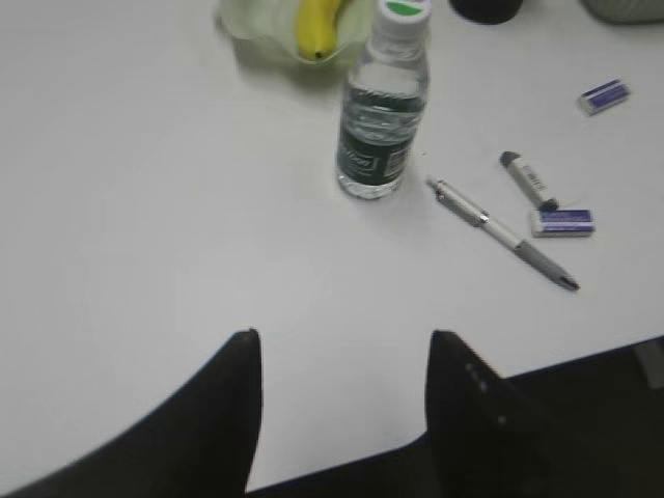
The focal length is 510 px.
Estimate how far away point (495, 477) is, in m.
0.075
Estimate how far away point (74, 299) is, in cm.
38.0
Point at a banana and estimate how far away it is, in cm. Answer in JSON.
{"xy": [314, 25], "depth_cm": 43.8}
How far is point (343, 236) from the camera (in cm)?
40.7
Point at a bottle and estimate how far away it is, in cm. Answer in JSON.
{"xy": [386, 88], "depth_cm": 31.7}
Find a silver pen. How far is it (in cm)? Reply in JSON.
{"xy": [448, 196], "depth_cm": 41.8}
